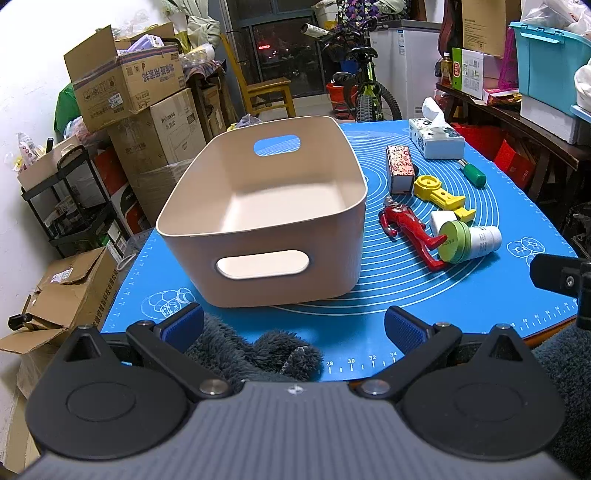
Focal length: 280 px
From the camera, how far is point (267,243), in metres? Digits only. 0.219
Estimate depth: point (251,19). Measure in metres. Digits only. 2.312
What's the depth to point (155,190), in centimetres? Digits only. 106.4
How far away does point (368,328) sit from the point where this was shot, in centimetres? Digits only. 25.3
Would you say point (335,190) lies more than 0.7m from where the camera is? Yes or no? no
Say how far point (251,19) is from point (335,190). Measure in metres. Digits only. 3.084
